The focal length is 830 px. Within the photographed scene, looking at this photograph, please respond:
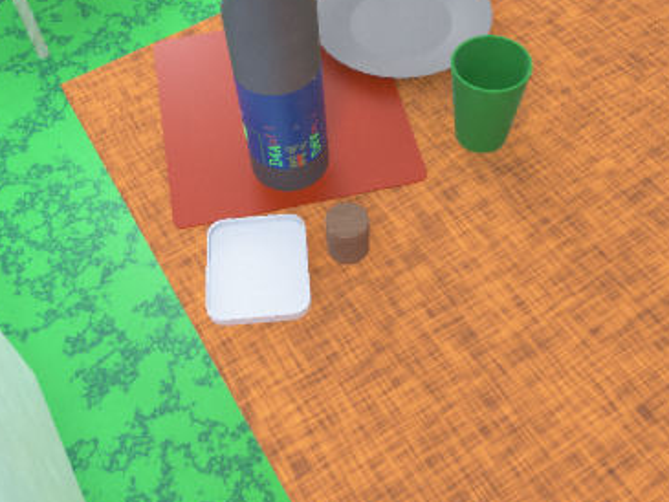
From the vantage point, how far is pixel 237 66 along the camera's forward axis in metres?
0.759

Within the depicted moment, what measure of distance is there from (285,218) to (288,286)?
0.080 metres

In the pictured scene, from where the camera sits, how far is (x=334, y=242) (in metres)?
0.825

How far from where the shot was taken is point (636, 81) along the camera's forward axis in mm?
967

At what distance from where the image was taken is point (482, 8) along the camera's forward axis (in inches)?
40.04

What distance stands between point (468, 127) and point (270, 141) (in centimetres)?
21.6

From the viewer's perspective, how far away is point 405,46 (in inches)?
39.59

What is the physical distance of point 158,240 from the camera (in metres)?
0.878

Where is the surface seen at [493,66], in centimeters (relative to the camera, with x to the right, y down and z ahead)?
(17.2, -19.9, 89.0)

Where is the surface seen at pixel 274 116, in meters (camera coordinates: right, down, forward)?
(-0.059, -0.131, 0.796)

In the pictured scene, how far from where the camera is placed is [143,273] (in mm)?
1574

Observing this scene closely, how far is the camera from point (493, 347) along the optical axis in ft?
2.626

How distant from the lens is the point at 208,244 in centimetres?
85.8

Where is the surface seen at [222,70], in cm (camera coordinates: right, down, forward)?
(-13.9, -22.3, 100.4)

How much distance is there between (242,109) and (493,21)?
39.2 cm
